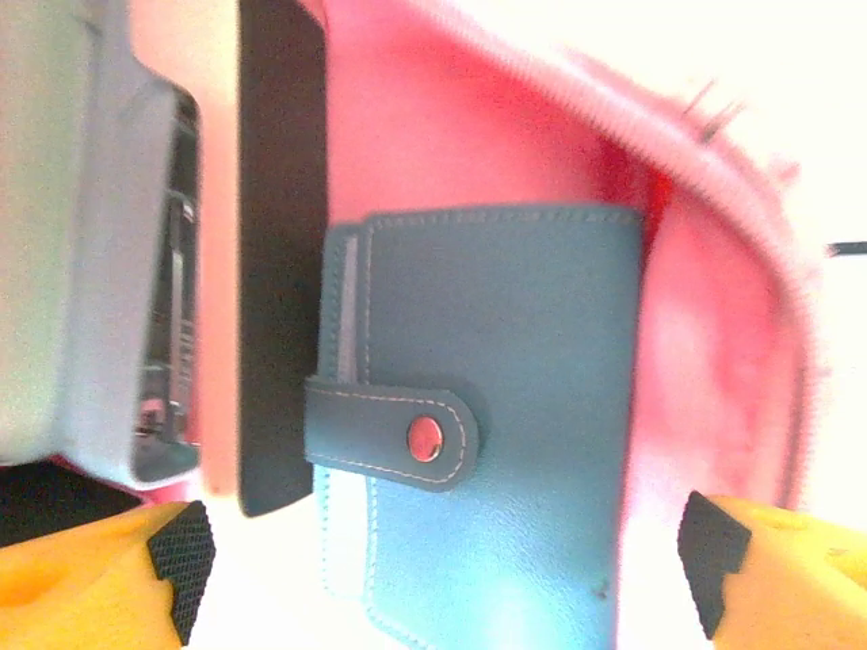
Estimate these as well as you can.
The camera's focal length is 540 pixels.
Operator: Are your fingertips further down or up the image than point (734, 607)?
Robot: up
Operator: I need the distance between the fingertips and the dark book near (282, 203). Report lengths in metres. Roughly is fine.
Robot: 0.09 meters
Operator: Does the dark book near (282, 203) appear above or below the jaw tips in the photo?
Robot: above
